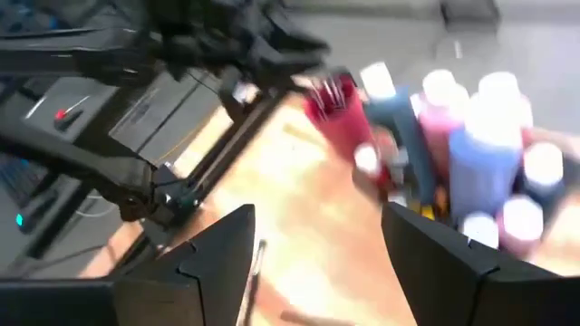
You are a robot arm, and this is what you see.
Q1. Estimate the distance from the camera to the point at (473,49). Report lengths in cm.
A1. 154.3 centimetres

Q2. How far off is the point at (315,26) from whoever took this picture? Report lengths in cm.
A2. 237.8 centimetres

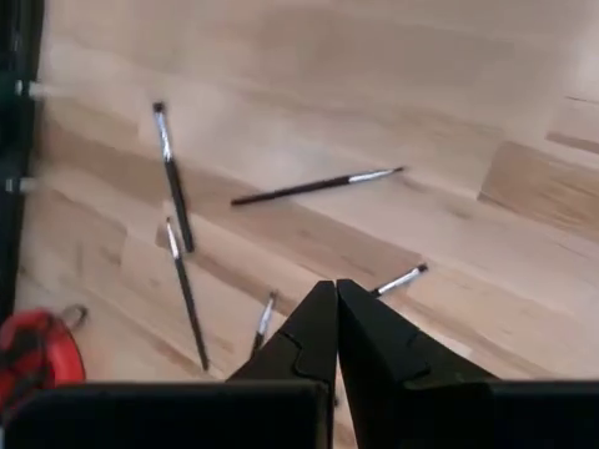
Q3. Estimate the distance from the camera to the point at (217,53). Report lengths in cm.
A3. 32.3 centimetres

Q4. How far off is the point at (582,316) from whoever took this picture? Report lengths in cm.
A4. 22.1 centimetres

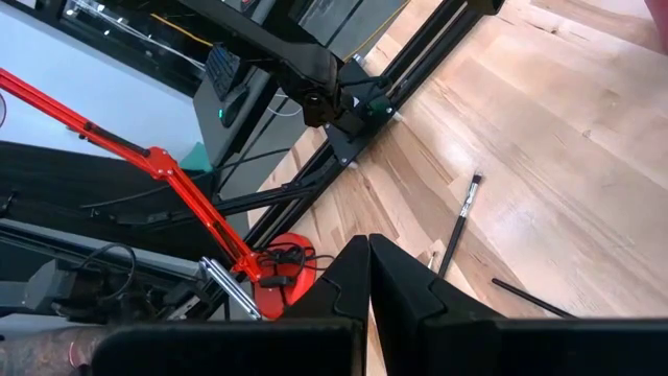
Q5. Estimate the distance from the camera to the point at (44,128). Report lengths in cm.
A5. 283.1 centimetres

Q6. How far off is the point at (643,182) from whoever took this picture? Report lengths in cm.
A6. 27.6 centimetres

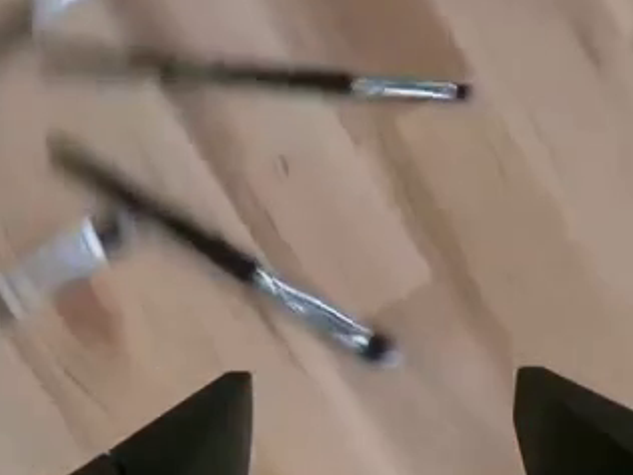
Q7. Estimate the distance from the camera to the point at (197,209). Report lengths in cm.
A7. 22.1 centimetres

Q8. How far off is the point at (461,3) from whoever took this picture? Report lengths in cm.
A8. 20.6 centimetres

